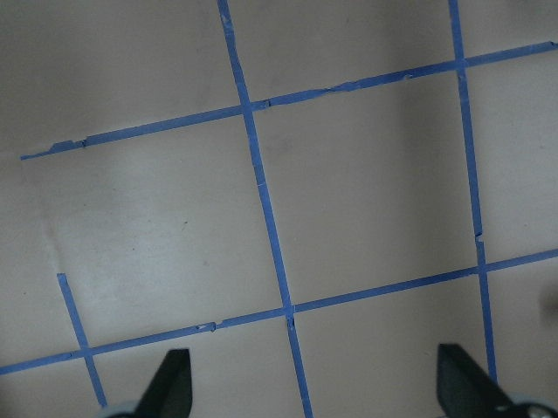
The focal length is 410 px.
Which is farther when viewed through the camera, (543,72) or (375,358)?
(375,358)

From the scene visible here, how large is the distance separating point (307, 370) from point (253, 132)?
29.8cm

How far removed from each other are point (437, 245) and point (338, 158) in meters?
0.16

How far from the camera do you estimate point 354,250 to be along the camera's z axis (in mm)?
476

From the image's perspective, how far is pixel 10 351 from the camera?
482 mm

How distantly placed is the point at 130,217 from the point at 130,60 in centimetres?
16.8

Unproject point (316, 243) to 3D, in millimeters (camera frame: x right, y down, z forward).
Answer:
(44, 40, 472)

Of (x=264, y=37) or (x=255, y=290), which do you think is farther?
(x=255, y=290)

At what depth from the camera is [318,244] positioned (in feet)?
1.55

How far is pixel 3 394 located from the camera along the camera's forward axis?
494mm

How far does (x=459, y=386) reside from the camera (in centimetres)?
12.6

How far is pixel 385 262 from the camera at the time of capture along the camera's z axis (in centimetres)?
48.0

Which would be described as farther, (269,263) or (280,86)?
(269,263)

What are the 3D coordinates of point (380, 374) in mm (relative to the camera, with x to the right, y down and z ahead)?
(128, 209, 511)

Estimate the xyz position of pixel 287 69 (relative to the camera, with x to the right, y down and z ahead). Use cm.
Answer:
(0.9, -14.8, 43.1)

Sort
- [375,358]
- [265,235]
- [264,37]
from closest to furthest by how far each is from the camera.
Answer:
[264,37] < [265,235] < [375,358]

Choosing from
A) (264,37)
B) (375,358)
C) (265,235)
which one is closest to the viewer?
(264,37)

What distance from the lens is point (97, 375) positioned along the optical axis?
49.4 centimetres

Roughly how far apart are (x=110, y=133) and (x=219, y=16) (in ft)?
0.55

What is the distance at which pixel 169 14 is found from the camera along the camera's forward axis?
416mm

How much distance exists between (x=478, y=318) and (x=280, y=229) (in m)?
0.27

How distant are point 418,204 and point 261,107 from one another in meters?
0.21

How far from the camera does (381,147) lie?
452mm
